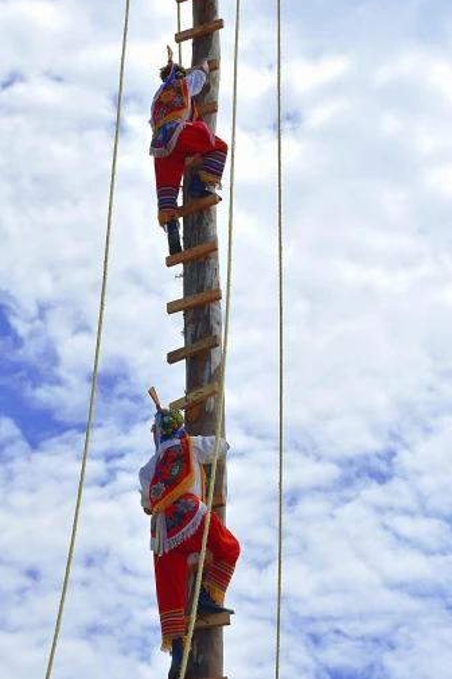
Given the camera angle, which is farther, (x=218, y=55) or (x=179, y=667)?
(x=218, y=55)

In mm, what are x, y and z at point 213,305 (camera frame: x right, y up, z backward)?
(-69, 185, -7130)

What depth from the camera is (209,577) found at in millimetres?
6577

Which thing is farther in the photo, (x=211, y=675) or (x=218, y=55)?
(x=218, y=55)

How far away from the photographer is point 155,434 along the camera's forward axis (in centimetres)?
685

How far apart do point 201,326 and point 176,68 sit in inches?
67.3

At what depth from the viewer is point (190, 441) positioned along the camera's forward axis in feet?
22.0

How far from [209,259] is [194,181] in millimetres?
560

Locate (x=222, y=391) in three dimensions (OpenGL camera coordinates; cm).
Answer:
(-2, -27, -683)

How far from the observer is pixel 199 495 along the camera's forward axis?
21.9 feet

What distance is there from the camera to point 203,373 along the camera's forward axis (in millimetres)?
6941

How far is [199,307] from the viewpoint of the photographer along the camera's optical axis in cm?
713

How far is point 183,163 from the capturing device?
7.64 meters

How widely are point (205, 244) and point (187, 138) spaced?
2.23 ft

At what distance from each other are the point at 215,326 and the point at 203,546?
1.29 meters

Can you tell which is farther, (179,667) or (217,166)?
(217,166)

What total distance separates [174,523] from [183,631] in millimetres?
533

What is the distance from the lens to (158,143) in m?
7.60

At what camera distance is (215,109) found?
7.78 m

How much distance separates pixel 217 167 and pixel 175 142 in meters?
0.28

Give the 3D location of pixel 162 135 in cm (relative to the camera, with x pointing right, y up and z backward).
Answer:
(-37, 117, -758)
